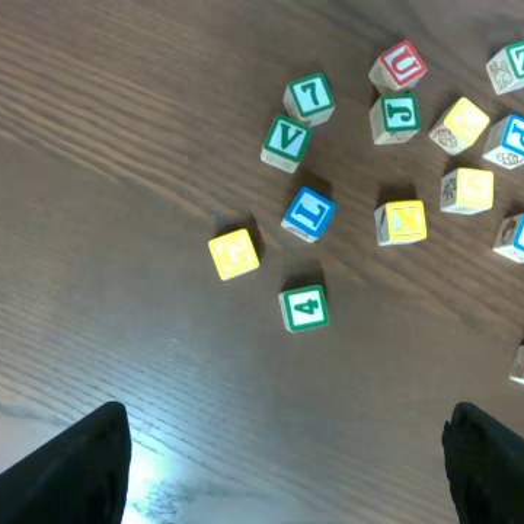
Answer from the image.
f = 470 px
Input: I need to point straight at the yellow block at pixel <466, 118>. How much left/right, how much up/down?
Output: Right: 14.5 cm, then up: 1.0 cm.
Input: Work out how far left or right the yellow cube at pixel <233, 253> is from the claw.
Output: Left: 3.7 cm.
Input: If we only count the gripper's forward direction, how far is the yellow cube at pixel <233, 253> from the fingertips?
Output: Roughly 24.3 cm.
Input: How far in the gripper's pointing direction does the yellow block at pixel <466, 118> lie beyond the fingertips?
Output: Roughly 31.8 cm.
